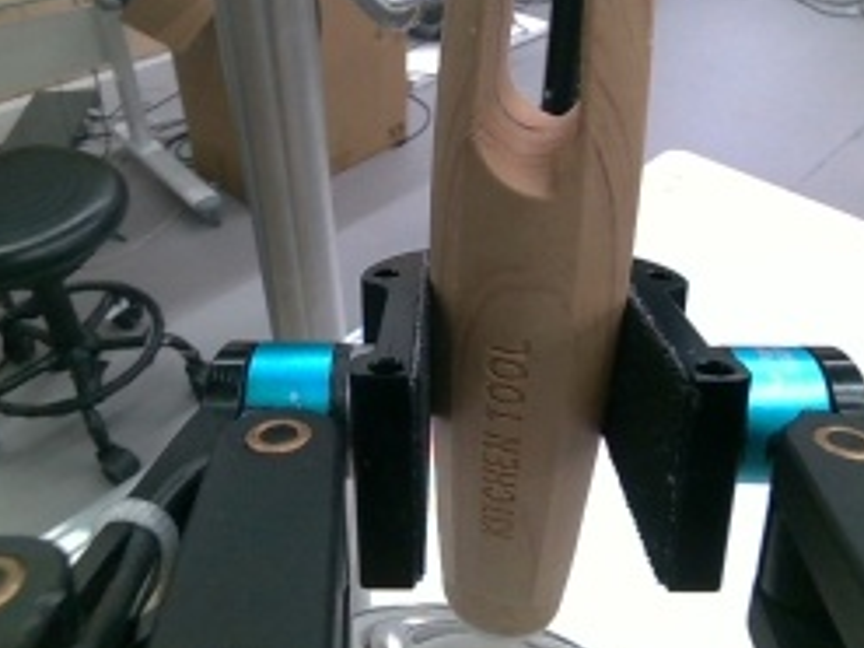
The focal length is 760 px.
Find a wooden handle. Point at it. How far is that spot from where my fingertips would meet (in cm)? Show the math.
Where the fingertips would meet: at (509, 330), depth: about 11.4 cm
Wooden handle: at (533, 169), depth: about 8.4 cm
Ahead = object depth - fingertip depth = 8.4 - 11.4 = -3.0 cm
Right of the fingertips: about 0.0 cm
Down from the fingertips: about -2.0 cm
Total distance = sqrt(ahead^2 + right^2 + down^2) = sqrt((-3.0)^2 + 0.0^2 + (-2.0)^2) = 3.6 cm
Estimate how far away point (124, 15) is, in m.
1.710
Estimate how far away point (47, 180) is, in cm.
115.6
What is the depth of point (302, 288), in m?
0.175
